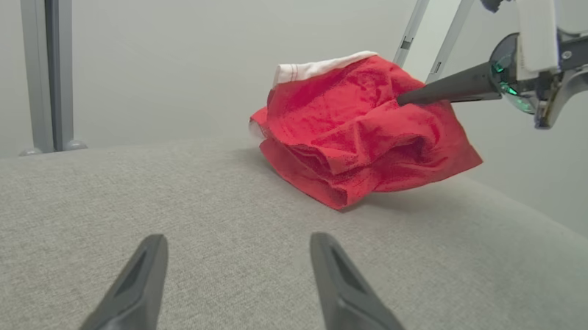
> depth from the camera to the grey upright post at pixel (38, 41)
About 466 millimetres
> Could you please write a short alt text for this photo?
A robot arm reaches in from the right to a crumpled cloth on a grey surface.
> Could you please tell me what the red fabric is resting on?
The red fabric is resting on a light grey, textured surface.
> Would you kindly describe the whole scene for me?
A bunched-up red cloth with a white edge lies on a pale grey surface, and a dark finger of a mechanical arm on the right is touching it. Two blurry grey gripper fingers show at the bottom of the view. Behind them are a plain pale wall and some grey metal posts.
